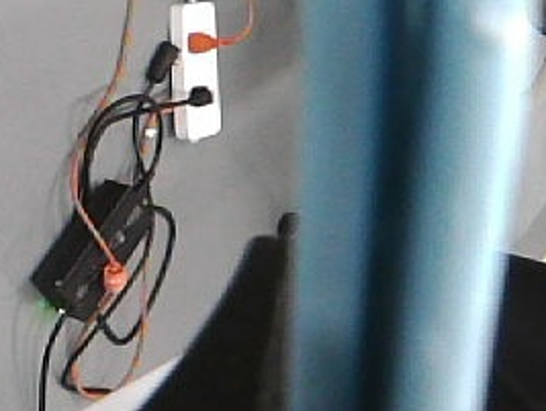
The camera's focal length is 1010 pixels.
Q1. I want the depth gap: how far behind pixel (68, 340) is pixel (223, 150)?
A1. Around 0.8 feet

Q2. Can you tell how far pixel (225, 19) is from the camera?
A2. Around 5.5 feet

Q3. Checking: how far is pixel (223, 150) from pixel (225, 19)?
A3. Around 0.8 feet

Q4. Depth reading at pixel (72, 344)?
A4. Around 5.0 feet

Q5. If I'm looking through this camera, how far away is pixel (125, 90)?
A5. Around 4.9 feet

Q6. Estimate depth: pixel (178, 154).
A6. Around 5.4 feet

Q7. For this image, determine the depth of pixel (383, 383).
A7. Around 0.3 feet

